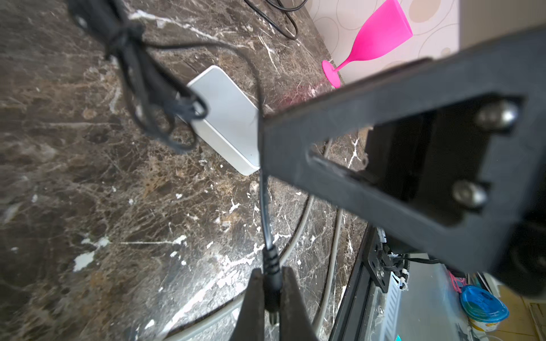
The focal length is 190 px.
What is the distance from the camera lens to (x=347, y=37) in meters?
0.55

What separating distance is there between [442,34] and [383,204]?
61.9 cm

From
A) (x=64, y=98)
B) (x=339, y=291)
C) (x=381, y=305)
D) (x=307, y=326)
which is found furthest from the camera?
(x=381, y=305)

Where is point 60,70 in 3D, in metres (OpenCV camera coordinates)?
(-0.153, -0.069, 0.139)

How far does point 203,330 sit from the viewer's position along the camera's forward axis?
147 millimetres

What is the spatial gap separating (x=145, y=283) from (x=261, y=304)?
0.356ft

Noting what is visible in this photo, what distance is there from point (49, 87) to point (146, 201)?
0.318 ft

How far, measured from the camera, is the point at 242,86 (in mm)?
260

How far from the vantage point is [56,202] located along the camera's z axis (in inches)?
4.64

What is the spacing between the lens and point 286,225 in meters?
0.23

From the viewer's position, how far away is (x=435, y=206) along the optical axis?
65 millimetres

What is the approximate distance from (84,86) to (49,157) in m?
0.06

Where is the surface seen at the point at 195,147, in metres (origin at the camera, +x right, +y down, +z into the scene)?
(-0.074, -0.021, 0.188)

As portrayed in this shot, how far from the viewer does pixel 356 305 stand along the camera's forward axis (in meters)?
0.27

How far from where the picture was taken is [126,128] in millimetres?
155

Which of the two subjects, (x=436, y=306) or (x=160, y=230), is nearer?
(x=160, y=230)
